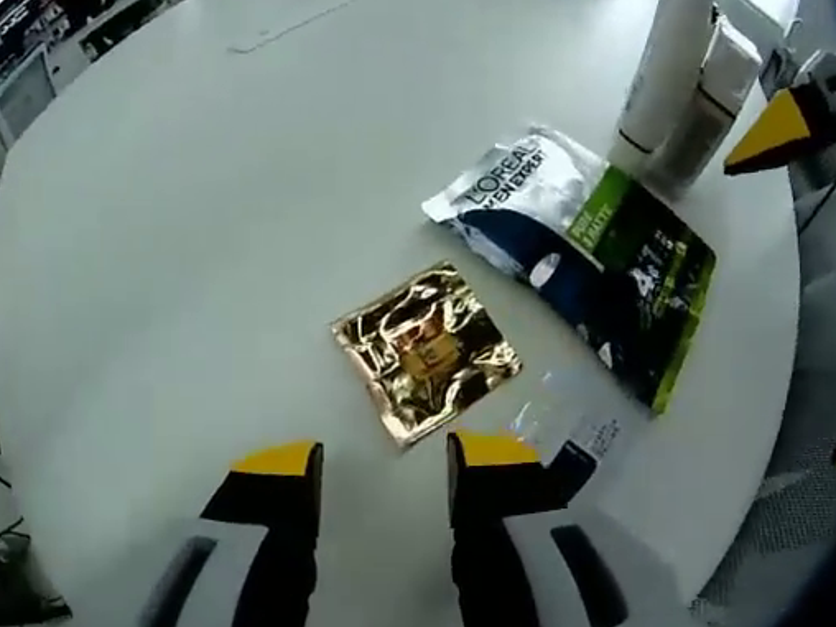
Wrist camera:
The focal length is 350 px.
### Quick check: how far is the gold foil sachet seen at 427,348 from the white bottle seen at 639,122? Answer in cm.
17.0 cm.

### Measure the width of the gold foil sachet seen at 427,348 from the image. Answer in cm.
6.3 cm.

